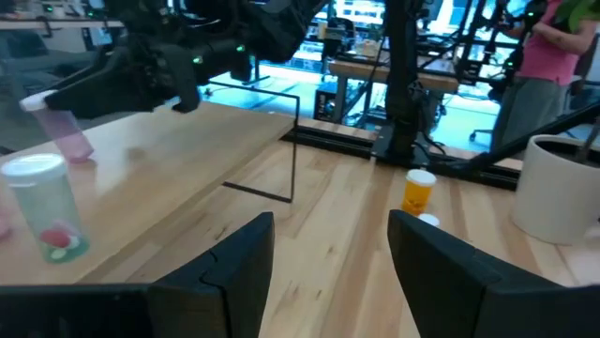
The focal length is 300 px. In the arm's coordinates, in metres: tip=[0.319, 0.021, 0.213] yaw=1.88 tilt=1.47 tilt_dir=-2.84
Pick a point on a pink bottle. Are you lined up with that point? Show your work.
Pink bottle: at (57, 121)
Spot straight below the gripper: below the image
Offset right in the image ≈ -0.223 m
Offset up in the image ≈ 0.166 m
Image right, in the arm's axes = (cos(yaw), sin(yaw)) = (cos(1.88), sin(1.88)) = (-0.304, 0.953)
Image up, in the arm's axes = (-sin(yaw), cos(yaw)) = (-0.953, -0.304)
Move = offset right × image right + offset up × image up = -0.223 × (-0.304, 0.953) + 0.166 × (-0.953, -0.304) = (-0.090, -0.263) m
Target = tip + move = (0.319, 0.021) + (-0.090, -0.263) = (0.229, -0.242) m
Length of the move = √((-0.090)² + (-0.263)²) = 0.278 m
Lined up (within 0.02 m)? 0.278 ≥ 0.02, so no
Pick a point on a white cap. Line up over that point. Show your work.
White cap: at (419, 176)
Spot straight below the gripper: below the image
Offset right in the image ≈ 0.197 m
Offset up in the image ≈ 0.354 m
Image right, in the arm's axes = (cos(yaw), sin(yaw)) = (cos(1.88), sin(1.88)) = (-0.304, 0.953)
Image up, in the arm's axes = (-sin(yaw), cos(yaw)) = (-0.953, -0.304)
Move = offset right × image right + offset up × image up = 0.197 × (-0.304, 0.953) + 0.354 × (-0.953, -0.304) = (-0.397, 0.080) m
Target = tip + move = (0.319, 0.021) + (-0.397, 0.080) = (-0.078, 0.101) m
Length of the move = √((-0.397)² + 0.080²) = 0.405 m
Lined up before moving (within 0.02 m)? 0.405 ≥ 0.02, so no
